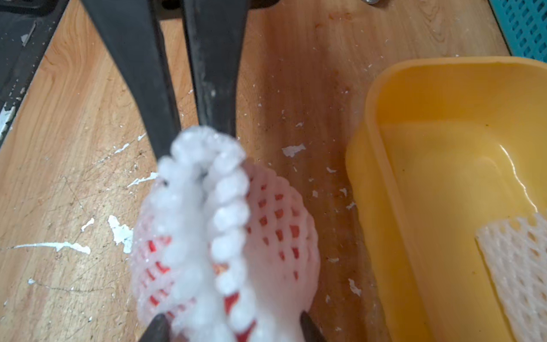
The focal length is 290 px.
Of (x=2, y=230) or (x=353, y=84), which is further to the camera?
(x=353, y=84)

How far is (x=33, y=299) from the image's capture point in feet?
0.537

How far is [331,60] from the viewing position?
0.946 feet

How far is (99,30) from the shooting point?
65 mm

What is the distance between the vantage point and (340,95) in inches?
10.73

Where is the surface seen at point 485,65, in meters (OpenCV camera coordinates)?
(0.144, -0.069, 0.223)

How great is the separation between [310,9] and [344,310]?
27.1 cm

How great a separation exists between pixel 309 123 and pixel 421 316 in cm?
15.1

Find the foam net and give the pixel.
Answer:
(230, 219)

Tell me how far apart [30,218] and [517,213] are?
1.173 feet

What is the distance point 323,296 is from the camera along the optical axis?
0.200m

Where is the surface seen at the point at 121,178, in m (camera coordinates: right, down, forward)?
(-0.115, 0.005, 0.203)

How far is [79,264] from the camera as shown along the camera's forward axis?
0.177 meters

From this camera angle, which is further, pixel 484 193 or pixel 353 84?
pixel 353 84

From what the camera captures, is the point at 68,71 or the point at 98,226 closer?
the point at 98,226

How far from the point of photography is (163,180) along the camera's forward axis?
0.278ft

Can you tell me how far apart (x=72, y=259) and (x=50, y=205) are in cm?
4.2

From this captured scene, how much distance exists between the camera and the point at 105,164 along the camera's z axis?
0.205m
